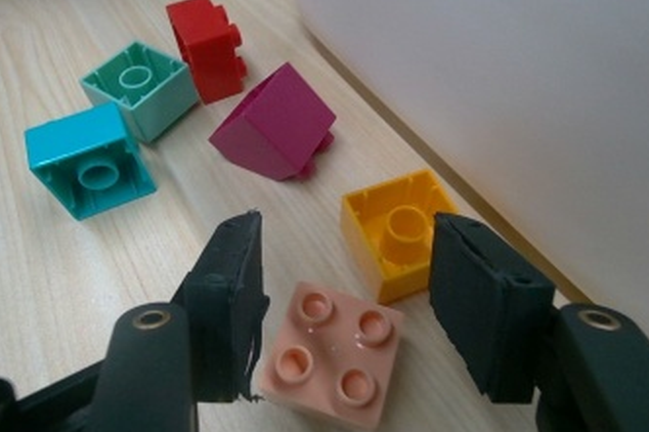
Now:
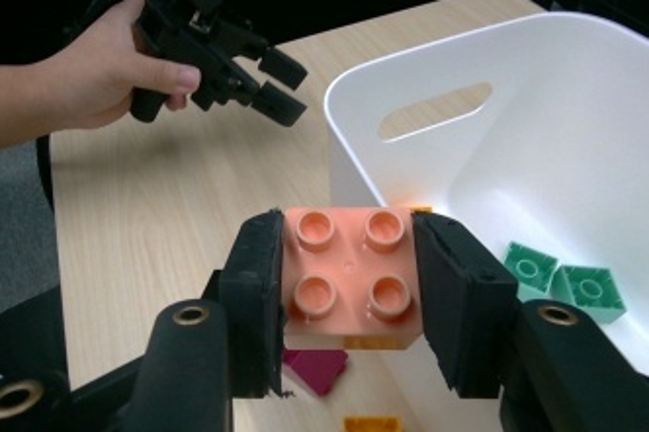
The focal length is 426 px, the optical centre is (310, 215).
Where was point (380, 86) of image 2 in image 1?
out of view
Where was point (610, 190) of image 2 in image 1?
out of view
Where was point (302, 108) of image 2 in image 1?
out of view
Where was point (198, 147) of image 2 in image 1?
out of view
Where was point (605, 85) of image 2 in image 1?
out of view
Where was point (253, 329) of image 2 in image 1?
on the gripper
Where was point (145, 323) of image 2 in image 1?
[7, 133]
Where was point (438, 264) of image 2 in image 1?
on the gripper
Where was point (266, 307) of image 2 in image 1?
on the gripper
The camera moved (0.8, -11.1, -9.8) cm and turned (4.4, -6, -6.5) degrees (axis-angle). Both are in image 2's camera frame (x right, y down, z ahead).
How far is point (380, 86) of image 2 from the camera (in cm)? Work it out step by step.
In image 1: out of view, so can't triangulate
Estimated depth ≈ 23.4 cm
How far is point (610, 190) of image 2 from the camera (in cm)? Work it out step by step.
In image 1: out of view, so can't triangulate
Estimated depth ≈ 26.7 cm
